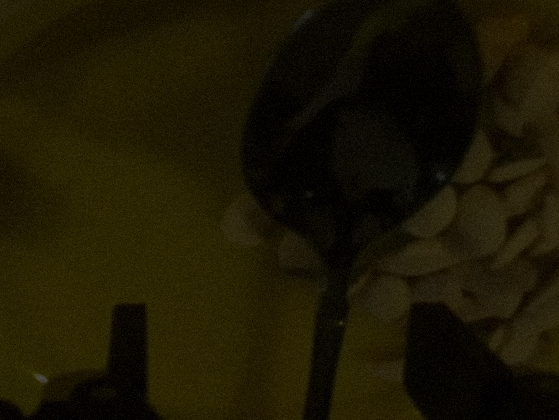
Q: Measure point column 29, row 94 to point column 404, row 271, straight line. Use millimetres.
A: 96
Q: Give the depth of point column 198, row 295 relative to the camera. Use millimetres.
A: 196
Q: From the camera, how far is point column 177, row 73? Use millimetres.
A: 146
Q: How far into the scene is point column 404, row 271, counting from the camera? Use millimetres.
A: 184
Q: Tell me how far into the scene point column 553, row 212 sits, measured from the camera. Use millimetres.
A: 169
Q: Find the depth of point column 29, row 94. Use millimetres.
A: 148
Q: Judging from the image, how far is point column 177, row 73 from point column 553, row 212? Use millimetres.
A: 84
